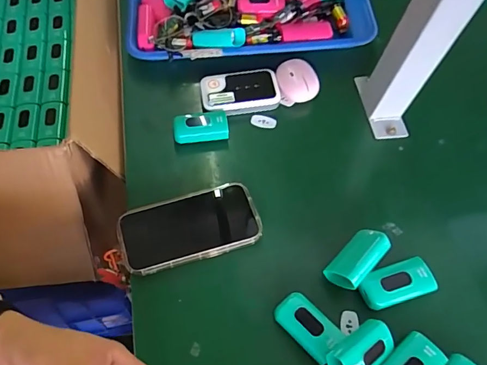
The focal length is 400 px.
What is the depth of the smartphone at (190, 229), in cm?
43.6
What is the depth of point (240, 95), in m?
0.503
